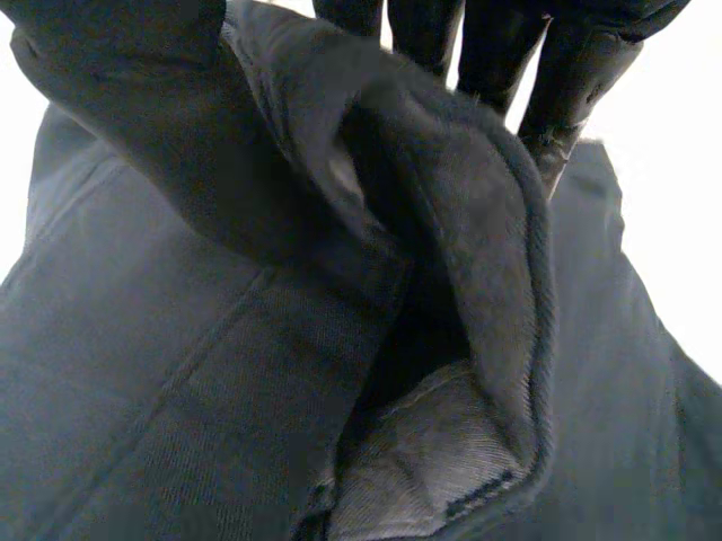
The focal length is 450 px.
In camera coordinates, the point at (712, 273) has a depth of 427 mm.
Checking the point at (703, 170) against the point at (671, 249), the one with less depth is the point at (671, 249).
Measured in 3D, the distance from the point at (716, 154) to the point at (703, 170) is 21 mm.
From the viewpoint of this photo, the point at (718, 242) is 469 mm away.
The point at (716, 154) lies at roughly 507 mm from the camera.
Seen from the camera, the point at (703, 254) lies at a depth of 448 mm.
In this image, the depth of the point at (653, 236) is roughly 457 mm.
